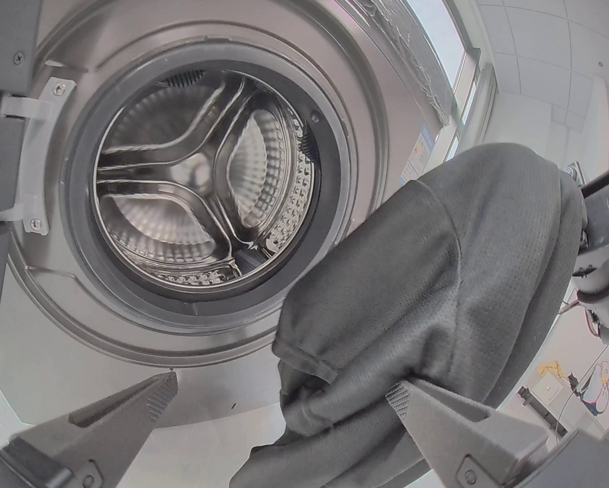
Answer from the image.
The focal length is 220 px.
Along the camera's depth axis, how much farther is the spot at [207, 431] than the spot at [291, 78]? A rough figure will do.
0.15 meters
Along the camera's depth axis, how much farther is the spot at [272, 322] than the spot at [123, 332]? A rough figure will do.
0.15 meters
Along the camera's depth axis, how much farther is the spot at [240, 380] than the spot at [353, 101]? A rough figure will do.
0.10 meters
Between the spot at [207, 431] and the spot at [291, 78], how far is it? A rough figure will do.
0.60 meters
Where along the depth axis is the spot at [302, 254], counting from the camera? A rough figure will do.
0.34 meters
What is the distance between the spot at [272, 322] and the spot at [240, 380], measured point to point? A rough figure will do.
0.13 meters
